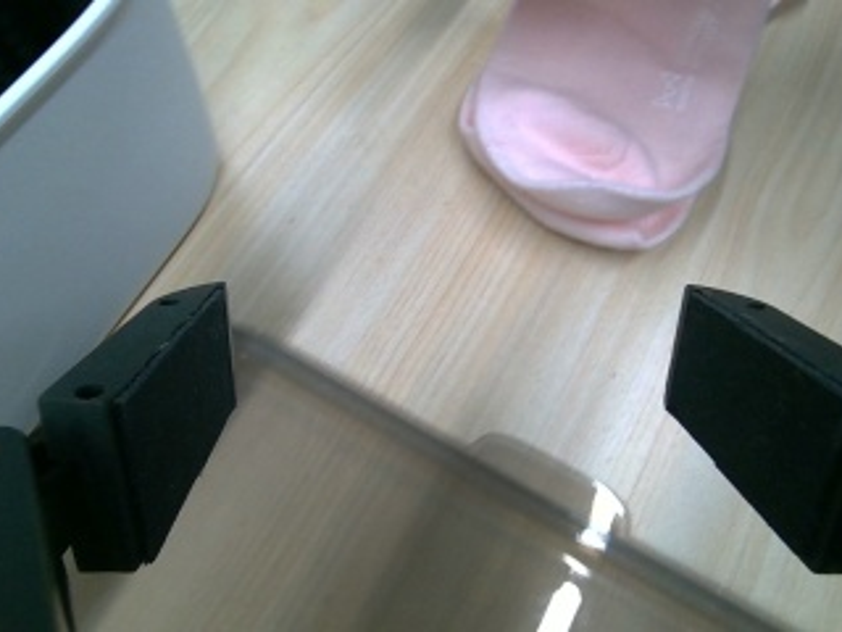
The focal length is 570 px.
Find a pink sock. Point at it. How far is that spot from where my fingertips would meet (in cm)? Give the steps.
Where the fingertips would meet: pixel (461, 353), depth ≈ 11.4 cm
Pink sock: pixel (606, 130), depth ≈ 18.9 cm
Ahead = object depth - fingertip depth = 18.9 - 11.4 = 7.5 cm
Right of the fingertips ≈ 5.5 cm
Down from the fingertips ≈ -6.9 cm
Distance = sqrt(ahead^2 + right^2 + down^2) = sqrt(7.5^2 + 5.5^2 + (-6.9)^2) = 11.6 cm
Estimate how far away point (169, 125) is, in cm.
13.7
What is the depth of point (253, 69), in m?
0.193
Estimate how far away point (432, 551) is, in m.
0.141
